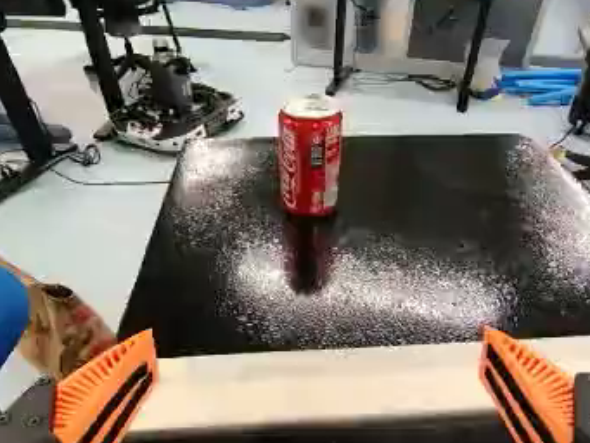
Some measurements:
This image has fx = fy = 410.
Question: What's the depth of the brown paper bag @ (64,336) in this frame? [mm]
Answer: Close to 1040 mm.

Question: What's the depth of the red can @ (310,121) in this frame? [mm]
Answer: Close to 347 mm.

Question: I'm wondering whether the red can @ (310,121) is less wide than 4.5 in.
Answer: Yep

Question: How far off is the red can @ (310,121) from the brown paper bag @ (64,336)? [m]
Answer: My estimate is 0.989 m.

